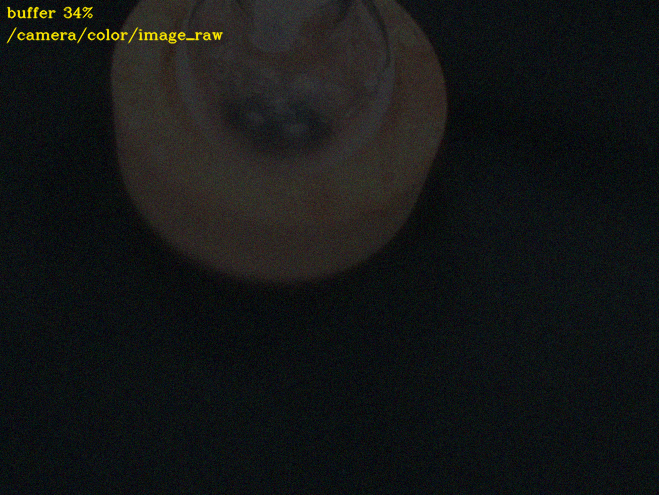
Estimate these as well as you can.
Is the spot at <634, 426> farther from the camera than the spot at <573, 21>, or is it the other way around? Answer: The spot at <573, 21>
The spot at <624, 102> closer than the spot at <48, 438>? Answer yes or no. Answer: No
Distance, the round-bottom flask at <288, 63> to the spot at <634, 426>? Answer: 12.0cm
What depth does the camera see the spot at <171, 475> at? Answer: 22.7cm
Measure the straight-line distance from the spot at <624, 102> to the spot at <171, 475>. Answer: 16.6cm
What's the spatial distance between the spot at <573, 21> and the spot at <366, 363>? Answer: 13.1cm
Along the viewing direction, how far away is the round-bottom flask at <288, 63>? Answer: 22.6cm
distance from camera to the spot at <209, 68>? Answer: 23.3cm
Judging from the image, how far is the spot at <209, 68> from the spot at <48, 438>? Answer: 8.7cm
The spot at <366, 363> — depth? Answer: 24.6cm
